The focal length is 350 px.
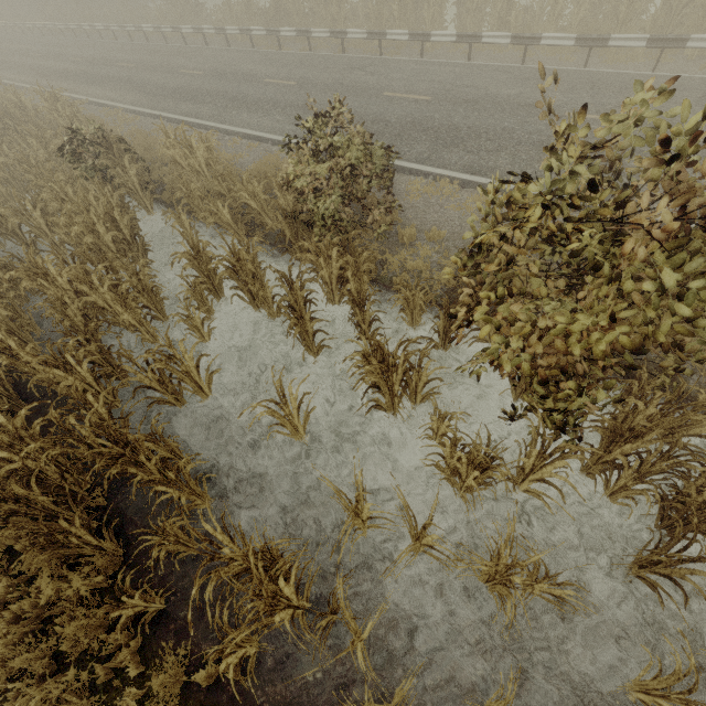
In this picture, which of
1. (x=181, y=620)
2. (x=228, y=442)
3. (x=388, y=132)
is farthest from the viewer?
(x=388, y=132)

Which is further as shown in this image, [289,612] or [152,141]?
[152,141]

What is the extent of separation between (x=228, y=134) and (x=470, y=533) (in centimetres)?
1401

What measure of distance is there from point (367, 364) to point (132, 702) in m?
4.64

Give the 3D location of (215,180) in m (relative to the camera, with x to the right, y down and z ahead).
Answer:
(-3.45, -4.33, 8.86)

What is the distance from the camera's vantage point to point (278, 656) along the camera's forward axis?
4102 mm

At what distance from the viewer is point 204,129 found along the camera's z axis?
13.0 metres

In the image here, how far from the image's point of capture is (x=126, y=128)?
14.3 meters

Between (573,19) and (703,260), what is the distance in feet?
50.8

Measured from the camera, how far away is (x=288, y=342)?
7.02 metres

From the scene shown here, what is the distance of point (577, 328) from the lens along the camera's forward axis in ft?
11.2

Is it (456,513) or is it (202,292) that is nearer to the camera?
(456,513)

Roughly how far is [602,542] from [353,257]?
5.61 m

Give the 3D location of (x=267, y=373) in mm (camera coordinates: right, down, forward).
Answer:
(-1604, 383, 6625)

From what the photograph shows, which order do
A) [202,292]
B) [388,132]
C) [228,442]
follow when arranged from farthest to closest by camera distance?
[388,132], [202,292], [228,442]

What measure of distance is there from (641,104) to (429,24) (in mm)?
16087

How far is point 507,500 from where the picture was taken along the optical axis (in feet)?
16.0

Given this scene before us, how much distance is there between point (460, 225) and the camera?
25.8 feet

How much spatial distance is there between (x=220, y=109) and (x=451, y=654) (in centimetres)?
1701

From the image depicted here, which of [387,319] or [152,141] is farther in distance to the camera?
[152,141]

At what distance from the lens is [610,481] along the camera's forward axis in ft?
14.7

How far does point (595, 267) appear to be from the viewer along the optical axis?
9.32 ft

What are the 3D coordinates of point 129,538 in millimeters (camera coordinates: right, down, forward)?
(-3201, 2664, 5059)
